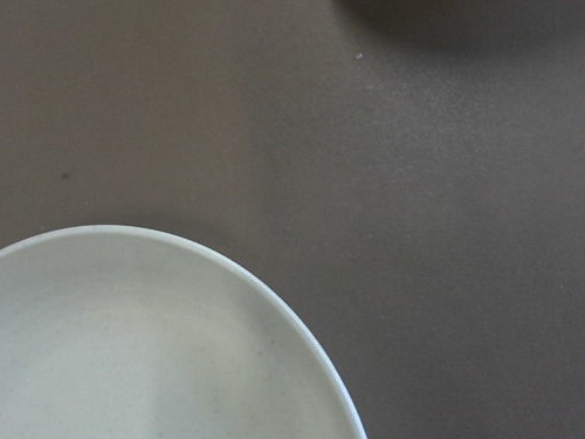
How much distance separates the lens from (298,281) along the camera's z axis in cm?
19.5

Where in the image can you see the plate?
[95,403]

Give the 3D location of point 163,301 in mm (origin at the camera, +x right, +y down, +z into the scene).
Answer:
(-47, 30, 196)

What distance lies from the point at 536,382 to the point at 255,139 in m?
0.132

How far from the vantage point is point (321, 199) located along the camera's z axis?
0.661ft

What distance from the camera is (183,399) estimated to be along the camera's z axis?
0.621 feet

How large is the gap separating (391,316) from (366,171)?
0.054 m

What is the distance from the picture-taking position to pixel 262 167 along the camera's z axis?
0.211m

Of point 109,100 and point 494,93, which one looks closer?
point 494,93

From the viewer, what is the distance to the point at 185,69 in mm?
234

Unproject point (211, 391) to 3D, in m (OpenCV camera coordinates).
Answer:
(-0.028, 0.060, 0.187)

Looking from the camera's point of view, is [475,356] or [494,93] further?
[494,93]

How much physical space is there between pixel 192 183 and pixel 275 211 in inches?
1.49

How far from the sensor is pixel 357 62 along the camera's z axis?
0.213 meters

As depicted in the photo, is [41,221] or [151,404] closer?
[151,404]

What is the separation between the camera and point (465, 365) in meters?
0.173

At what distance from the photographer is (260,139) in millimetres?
215

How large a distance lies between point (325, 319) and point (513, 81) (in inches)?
4.25
